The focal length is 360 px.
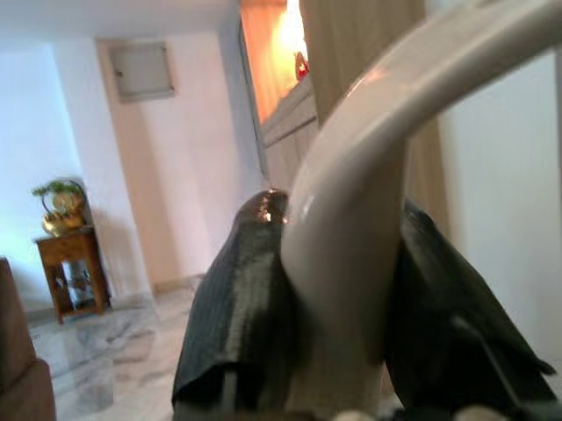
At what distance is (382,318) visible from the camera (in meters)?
0.067

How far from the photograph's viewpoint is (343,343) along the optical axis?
2.69 inches

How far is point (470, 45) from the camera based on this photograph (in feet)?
0.238

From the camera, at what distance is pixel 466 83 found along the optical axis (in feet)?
0.258

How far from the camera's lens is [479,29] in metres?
0.071

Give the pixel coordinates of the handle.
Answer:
[352,236]

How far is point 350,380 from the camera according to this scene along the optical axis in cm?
7.0

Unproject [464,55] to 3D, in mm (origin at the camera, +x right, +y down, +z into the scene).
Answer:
(38, -31, 74)

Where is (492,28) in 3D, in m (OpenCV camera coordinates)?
(0.041, -0.034, 0.068)

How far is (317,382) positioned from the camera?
0.072 meters

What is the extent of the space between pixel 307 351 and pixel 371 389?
0.015 m

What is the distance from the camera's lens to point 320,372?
0.071m
